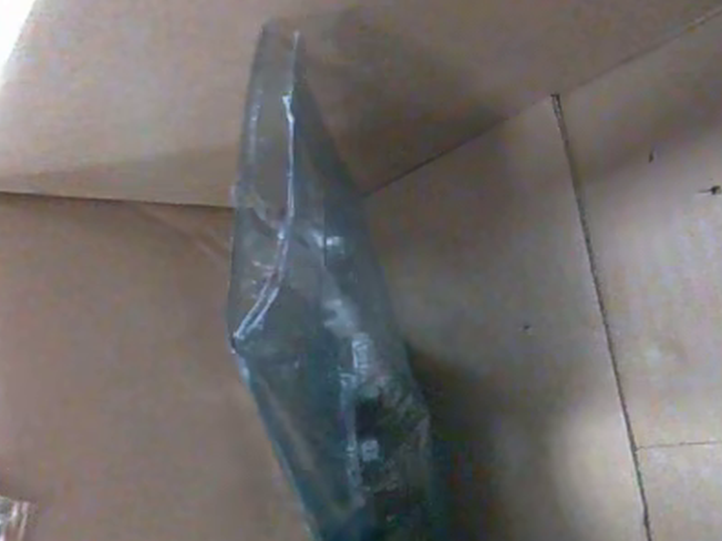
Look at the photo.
Input: How far does the camera sit from point (236, 472)? (Unit: millimetres)
Output: 258 mm
Input: what is the distance from camera to point (183, 398) minus the distance to point (28, 144)
(Unit: millimetres)
Output: 46 mm
Input: Checking: how far is point (132, 90) from my camera right now? (Unit: millimetres)
Output: 187 mm
Input: camera to point (82, 57) distance pls
(Unit: millimetres)
Output: 170 mm
Input: How far off is point (170, 193) from whoever took this picture? (Unit: millimetres)
Output: 259 mm
Input: How far is point (132, 90) from point (197, 492)? (Unit: millimetres)
Output: 139 mm
Input: What depth does the camera see point (197, 492) at? (Unit: millimetres)
Output: 246 mm
